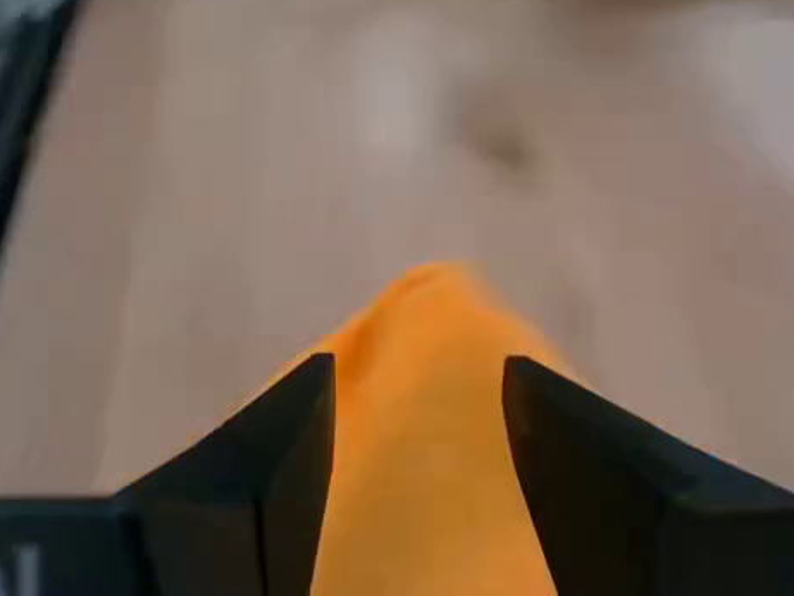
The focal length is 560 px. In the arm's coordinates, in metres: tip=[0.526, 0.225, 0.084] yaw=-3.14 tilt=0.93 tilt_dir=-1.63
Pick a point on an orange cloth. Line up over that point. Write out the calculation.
Orange cloth: pixel (426, 529)
Spot straight below the gripper: (393, 484)
Offset right in the picture ≈ 0.010 m
Offset up in the picture ≈ -0.013 m
Picture right, in the arm's axes = (cos(yaw), sin(yaw)) = (cos(-3.14), sin(-3.14)) = (-1.000, -0.002)
Picture up, in the arm's axes = (-sin(yaw), cos(yaw)) = (0.002, -1.000)
Move = offset right · picture right + offset up · picture up = 0.010 · (-1.000, -0.002) + (-0.013) · (0.002, -1.000) = (-0.010, 0.013) m
Goal = tip + move = (0.526, 0.225) + (-0.010, 0.013) = (0.516, 0.238) m
Length of the move = √((-0.010)² + 0.013²) = 0.016 m
Lined up to begin with (within 0.02 m)? 0.016 < 0.02, so yes
